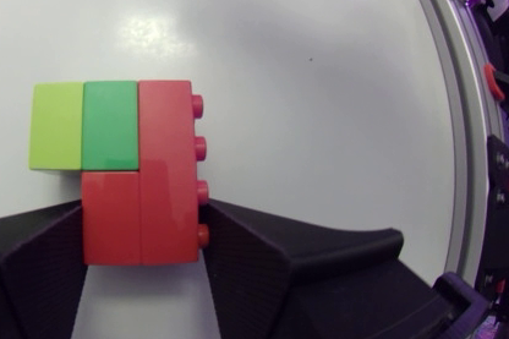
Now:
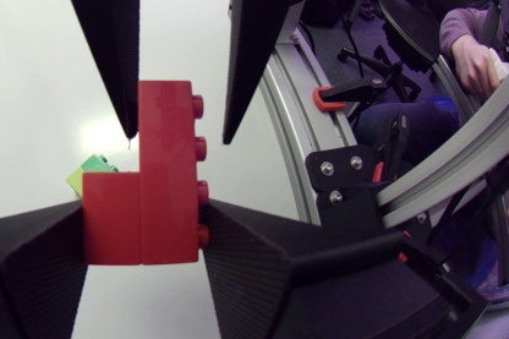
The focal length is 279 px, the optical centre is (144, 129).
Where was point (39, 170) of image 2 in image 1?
[148, 9]
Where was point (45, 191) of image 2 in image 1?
[157, 48]
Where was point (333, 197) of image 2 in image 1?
[498, 197]
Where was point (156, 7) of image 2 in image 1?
out of view
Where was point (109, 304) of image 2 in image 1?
hidden
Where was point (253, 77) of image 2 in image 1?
moved
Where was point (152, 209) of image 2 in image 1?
moved
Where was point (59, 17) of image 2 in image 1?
out of view
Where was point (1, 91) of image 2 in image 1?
out of view
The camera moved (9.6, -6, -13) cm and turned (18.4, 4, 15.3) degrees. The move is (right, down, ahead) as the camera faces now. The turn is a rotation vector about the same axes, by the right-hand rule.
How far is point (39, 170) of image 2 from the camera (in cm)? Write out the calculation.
Same point in image 1: (148, 9)
Lens distortion: too large to triangulate
Depth by eye ~ 28.9 cm
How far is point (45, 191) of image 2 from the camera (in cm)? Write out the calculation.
Same point in image 1: (157, 48)
Lens distortion: too large to triangulate
Depth by eye ~ 27.6 cm
